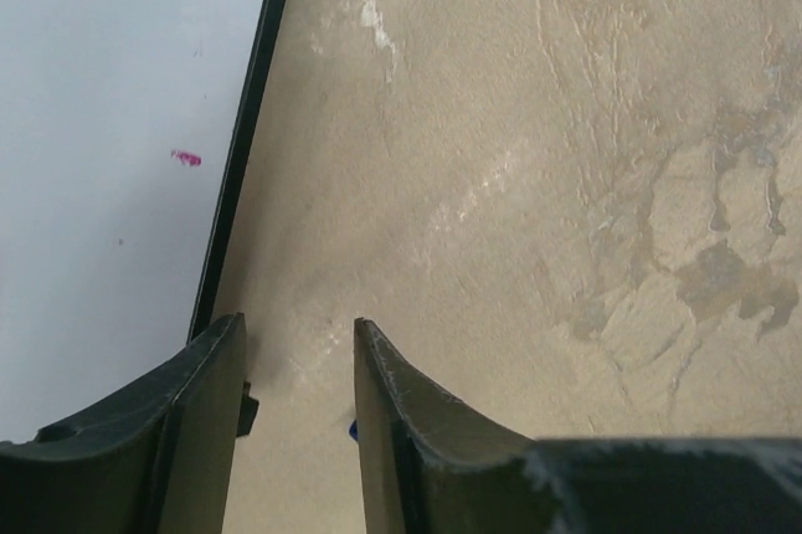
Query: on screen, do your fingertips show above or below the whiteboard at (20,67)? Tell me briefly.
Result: In the image, the fingertips are below the whiteboard at (20,67).
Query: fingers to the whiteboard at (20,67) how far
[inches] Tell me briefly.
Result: It's 3.6 inches.
